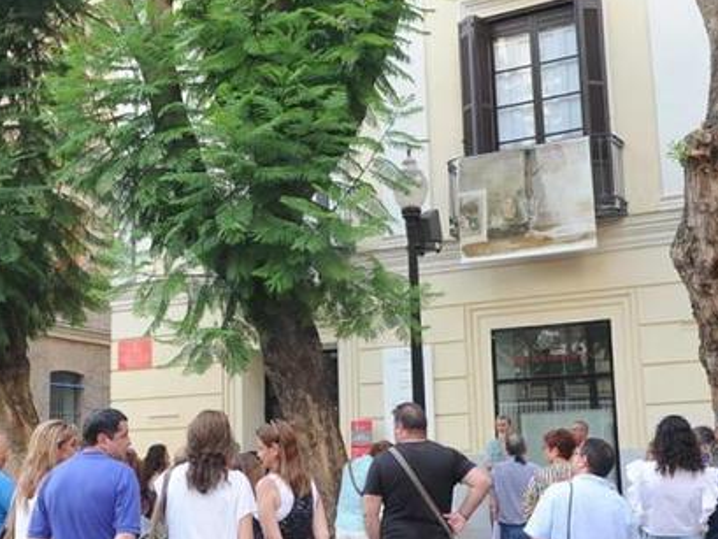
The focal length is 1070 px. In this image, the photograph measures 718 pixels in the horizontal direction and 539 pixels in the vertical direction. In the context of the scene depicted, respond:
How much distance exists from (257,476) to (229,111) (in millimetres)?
2937

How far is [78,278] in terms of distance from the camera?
1238 centimetres

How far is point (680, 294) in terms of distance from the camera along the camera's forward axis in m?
13.6

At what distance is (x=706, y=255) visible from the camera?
860cm

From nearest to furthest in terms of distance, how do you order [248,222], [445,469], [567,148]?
1. [445,469]
2. [248,222]
3. [567,148]

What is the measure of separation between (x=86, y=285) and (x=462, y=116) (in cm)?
579

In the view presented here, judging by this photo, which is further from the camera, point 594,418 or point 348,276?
point 594,418

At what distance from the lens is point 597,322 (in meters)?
14.2

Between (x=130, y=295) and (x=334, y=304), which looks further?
(x=130, y=295)

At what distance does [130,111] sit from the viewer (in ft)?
31.0

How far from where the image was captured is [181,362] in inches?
393

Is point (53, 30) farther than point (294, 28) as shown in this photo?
Yes

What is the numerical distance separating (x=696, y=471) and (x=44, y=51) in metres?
9.25

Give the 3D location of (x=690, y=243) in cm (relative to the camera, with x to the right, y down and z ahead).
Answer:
(266, -21, 872)

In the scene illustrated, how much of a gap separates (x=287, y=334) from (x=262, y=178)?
1.74m

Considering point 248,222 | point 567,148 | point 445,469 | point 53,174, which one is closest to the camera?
point 445,469

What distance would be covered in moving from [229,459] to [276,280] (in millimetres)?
2974

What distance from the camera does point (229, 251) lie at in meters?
9.05

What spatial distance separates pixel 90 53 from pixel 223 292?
2386mm

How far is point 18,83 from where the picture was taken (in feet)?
39.7

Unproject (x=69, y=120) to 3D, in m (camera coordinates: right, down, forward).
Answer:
(-2.52, -1.29, 9.24)

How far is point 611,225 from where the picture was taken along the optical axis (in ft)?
45.8

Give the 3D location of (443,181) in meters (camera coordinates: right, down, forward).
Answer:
(1.17, -1.22, 14.98)
